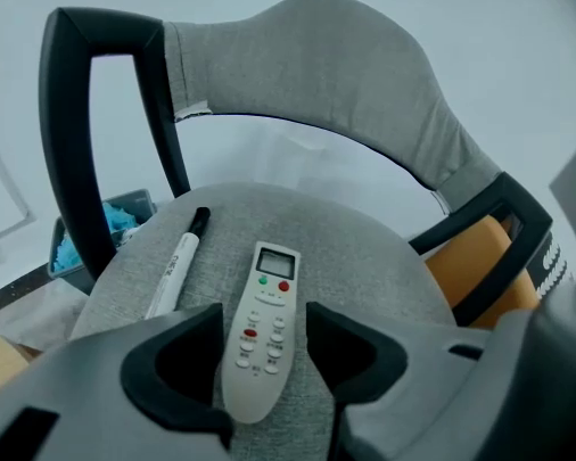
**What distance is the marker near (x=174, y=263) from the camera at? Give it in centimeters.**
About 11.6cm from the camera.

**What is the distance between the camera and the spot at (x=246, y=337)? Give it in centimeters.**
About 9.2cm.

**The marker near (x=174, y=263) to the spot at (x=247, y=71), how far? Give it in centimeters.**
Looks like 26.0cm.

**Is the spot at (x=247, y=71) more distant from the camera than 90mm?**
yes

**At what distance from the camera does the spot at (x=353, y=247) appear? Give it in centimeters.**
22.0cm, roughly.

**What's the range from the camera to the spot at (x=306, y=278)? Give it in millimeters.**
The spot at (x=306, y=278) sits about 164mm away.

